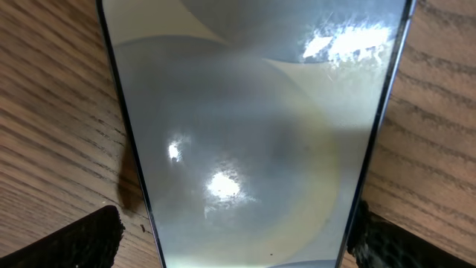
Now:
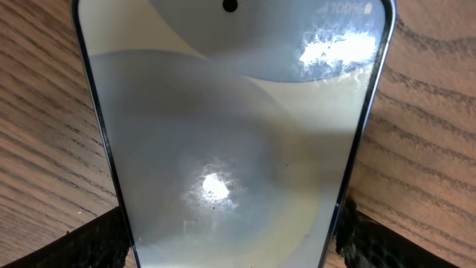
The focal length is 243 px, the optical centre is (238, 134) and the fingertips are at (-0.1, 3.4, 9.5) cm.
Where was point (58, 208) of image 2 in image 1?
[83, 199]
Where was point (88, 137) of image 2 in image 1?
[112, 127]
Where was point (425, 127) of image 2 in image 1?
[448, 107]
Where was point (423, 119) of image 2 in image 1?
[446, 99]
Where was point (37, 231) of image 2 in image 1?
[63, 220]
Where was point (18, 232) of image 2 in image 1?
[46, 222]
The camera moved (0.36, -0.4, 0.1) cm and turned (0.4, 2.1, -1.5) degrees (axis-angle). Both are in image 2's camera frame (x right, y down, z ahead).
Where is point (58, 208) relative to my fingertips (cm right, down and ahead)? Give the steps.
Match in image 1: (83, 199)
Lens distortion: small, but the parallax is too slight for a reliable depth
Depth by eye ≈ 9.5 cm
Right of the camera ≈ -7.2 cm
Down from the camera ≈ 3.0 cm
Offset = (right, down, depth) - fingertips = (-7.2, 3.0, 9.5) - (-0.1, 3.4, 9.5) = (-7.1, -0.4, 0.0) cm
Between the fingers? no
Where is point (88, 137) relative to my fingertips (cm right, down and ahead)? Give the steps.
Match in image 1: (112, 127)
Lens distortion: small
Without the rotation = (112, 127) rotated by (-0.4, -2.1, 1.5) degrees = (101, 125)
Shift in x = 101 - 88 = 13 px
Pixels from centre = 101 - 238 = -137 px
Depth = (focal length * move right - pixels from centre * move ahead) / shift = (243 * 0.36 - (-137) * 0.1) / 13 = (87.48 - (-13.7)) / 13 = 101.18 / 13 = 7.8 cm
Right of the camera = (x - centre x) * depth / focal length = (88 - 238) * 7.8 / 243 = -4.8 cm
Down from the camera = (y - centre y) * depth / focal length = (137 - 134) * 7.8 / 243 = 0.1 cm
Offset = (right, down, depth) - fingertips = (-4.8, 0.1, 7.8) - (-0.1, 3.4, 9.5) = (-4.7, -3.3, -1.7) cm
Between the fingers? no
